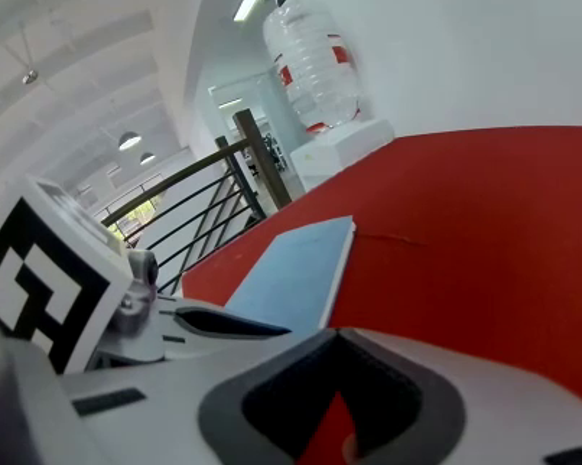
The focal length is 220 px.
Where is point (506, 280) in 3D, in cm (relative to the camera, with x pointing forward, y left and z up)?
(12.5, -17.4, -4.4)

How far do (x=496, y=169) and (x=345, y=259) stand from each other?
0.963 ft

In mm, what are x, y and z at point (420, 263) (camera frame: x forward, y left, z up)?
(193, -129, -33)

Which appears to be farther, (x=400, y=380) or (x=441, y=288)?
(x=441, y=288)

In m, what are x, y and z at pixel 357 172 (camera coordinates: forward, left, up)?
(0.537, -0.171, 0.158)

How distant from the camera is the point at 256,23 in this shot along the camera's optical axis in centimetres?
298.9

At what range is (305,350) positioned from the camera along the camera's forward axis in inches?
3.33

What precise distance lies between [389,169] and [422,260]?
32.2 centimetres

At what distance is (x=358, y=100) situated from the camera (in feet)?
2.204

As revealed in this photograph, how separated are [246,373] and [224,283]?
30.2cm

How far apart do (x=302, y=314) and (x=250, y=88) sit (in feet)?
17.422

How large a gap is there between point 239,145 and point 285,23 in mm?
1548

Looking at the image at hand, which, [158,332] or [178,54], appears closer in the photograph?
[158,332]

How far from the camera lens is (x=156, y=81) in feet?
13.694

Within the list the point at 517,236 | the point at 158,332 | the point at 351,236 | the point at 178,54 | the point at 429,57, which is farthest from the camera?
the point at 178,54

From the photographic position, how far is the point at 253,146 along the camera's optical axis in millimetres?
2055

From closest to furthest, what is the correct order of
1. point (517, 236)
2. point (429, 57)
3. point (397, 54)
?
point (517, 236), point (429, 57), point (397, 54)

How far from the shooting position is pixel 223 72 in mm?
3836

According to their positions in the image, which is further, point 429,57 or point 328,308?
point 429,57

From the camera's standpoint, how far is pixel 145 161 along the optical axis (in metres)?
4.991

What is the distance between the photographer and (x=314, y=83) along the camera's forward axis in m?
0.612

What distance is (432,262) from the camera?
186mm

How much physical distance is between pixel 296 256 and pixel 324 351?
0.214 metres
